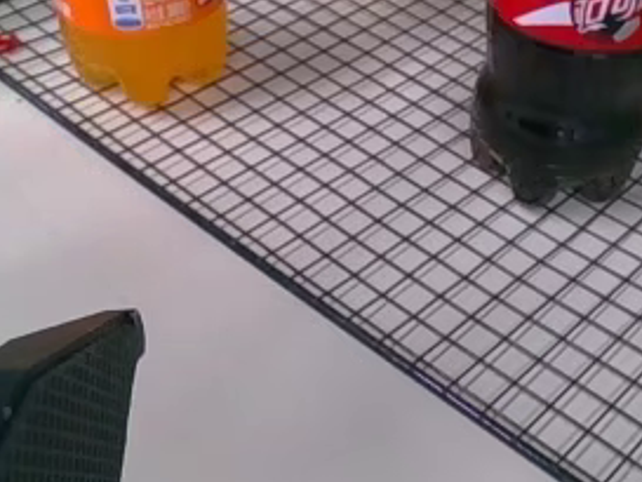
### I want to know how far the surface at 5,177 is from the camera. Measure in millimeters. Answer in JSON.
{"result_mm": 324}

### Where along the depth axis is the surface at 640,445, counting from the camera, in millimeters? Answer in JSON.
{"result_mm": 247}

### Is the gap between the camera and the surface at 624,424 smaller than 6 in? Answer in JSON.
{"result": false}

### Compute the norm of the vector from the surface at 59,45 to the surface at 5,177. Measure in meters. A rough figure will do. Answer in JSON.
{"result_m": 0.09}

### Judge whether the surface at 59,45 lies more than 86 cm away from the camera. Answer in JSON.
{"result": false}

